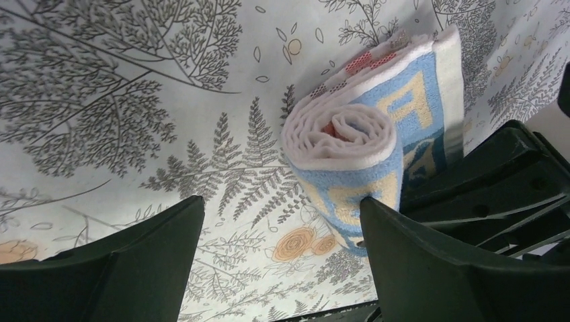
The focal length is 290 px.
In this picture, how far from the camera is the towel seen at (373,131)?
=> about 13.7cm
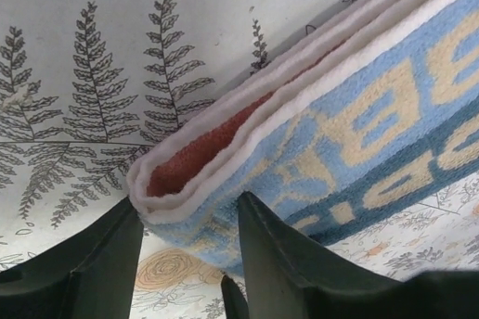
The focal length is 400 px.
In this picture, how far from the camera is the towel seen at (435,79)?
=> about 13.2cm
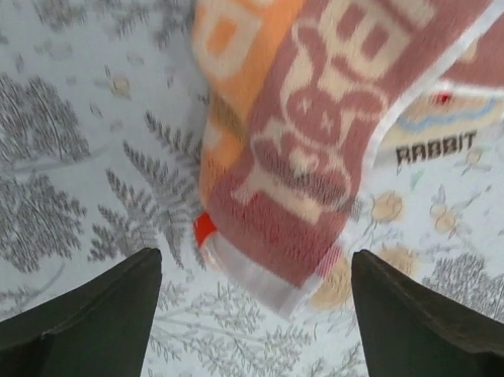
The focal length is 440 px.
In this picture, how far from the camera is the towel seen at (331,32)?
=> about 20.2cm
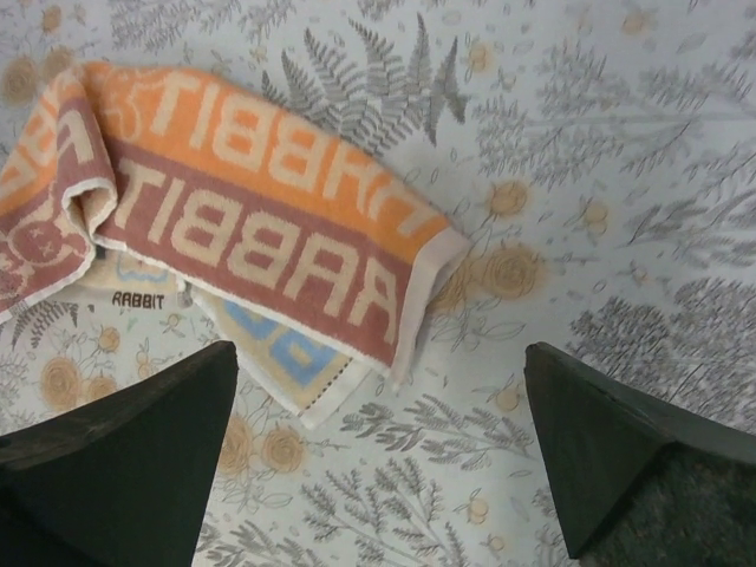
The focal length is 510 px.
In this picture, how far from the camera is the towel seen at (163,170)?
=> about 31.6cm
